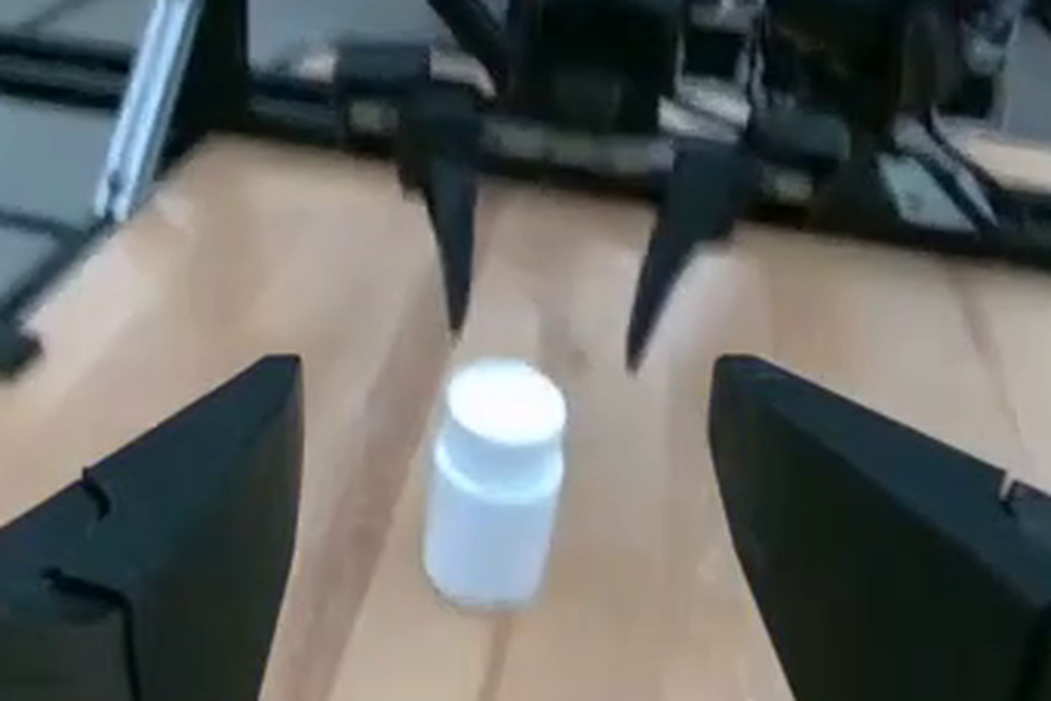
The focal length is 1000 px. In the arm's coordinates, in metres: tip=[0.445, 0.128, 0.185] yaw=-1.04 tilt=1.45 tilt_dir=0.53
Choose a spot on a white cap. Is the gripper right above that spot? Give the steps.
White cap: pixel (502, 438)
Where the gripper would land: below the image
Offset right in the image ≈ 0.022 m
Offset up in the image ≈ 0.138 m
Image right, in the arm's axes = (cos(yaw), sin(yaw)) = (cos(-1.04), sin(-1.04)) = (0.506, -0.862)
Image up, in the arm's axes = (-sin(yaw), cos(yaw)) = (0.862, 0.506)
Move = offset right × image right + offset up × image up = 0.022 × (0.506, -0.862) + 0.138 × (0.862, 0.506) = (0.130, 0.051) m
Goal = tip + move = (0.445, 0.128) + (0.130, 0.051) = (0.575, 0.179) m
Distance to move = √(0.130² + 0.051²) = 0.140 m
Lined up (within 0.02 m)? 0.140 ≥ 0.02, so no
